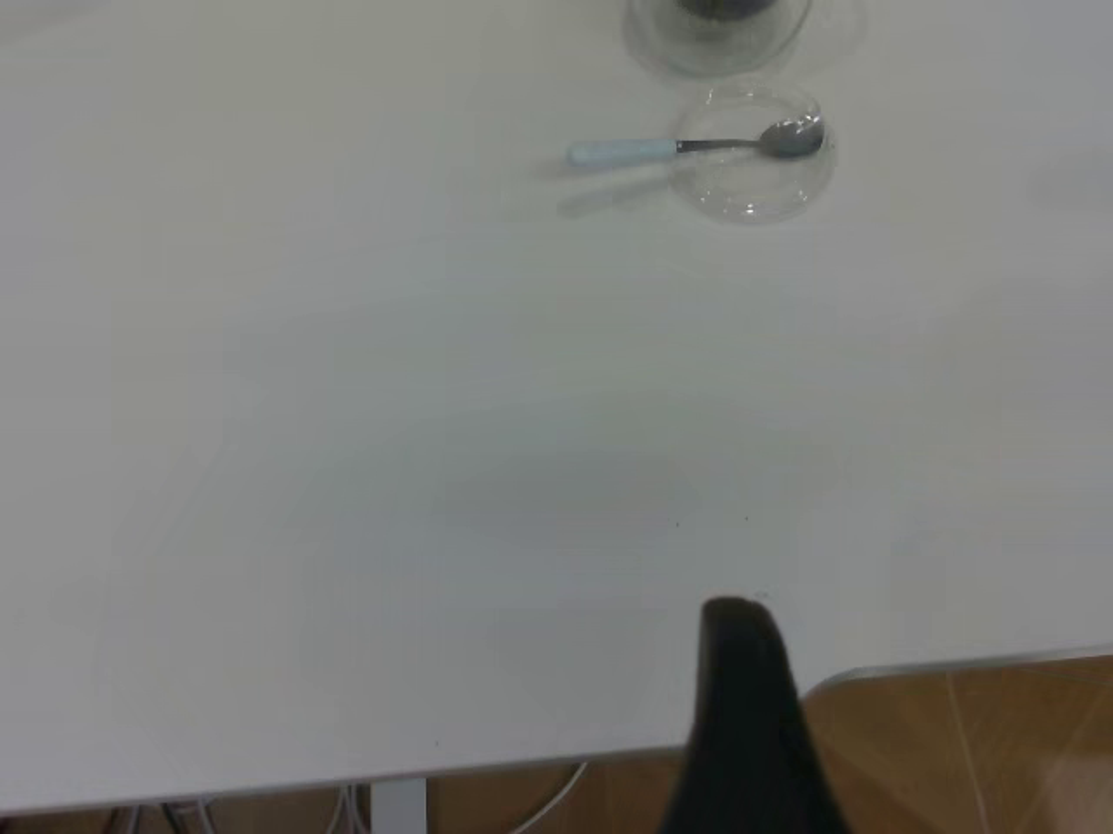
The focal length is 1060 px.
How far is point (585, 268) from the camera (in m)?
0.551
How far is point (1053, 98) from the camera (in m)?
0.587
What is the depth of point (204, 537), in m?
0.495
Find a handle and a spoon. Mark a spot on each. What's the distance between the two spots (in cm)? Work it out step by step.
Handle: at (623, 152), depth ≈ 57.8 cm
Spoon: at (793, 138), depth ≈ 57.5 cm
Difference in the image plane ≈ 9.1 cm
Depth difference = 57.8 - 57.5 = 0.3 cm
Straight-line distance = √(difference in the image plane² + depth difference²) = √(9.1² + 0.3²) = 9.1 cm
